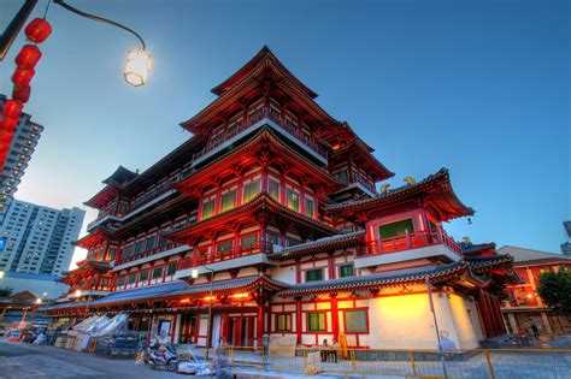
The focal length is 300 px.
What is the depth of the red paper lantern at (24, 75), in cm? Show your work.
Edges: (12, 76), (33, 76)
Actual span ≈ 31.7 cm
Span in the image = 33 − 12 = 21 px
Depth = focal length × actual span / span in the image = 300 × 31.7 / 21 = 452.9 cm
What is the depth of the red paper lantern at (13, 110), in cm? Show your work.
Edges: (2, 109), (23, 109)
Actual span ≈ 30.1 cm
Span in the image = 23 − 2 = 21 px
Depth = focal length × actual span / span in the image = 300 × 30.1 / 21 = 430.0 cm
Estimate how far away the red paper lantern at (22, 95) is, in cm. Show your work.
Edges: (11, 94), (30, 94)
Actual span ≈ 27.5 cm
Span in the image = 30 − 11 = 19 px
Depth = focal length × actual span / span in the image = 300 × 27.5 / 19 = 434.2 cm
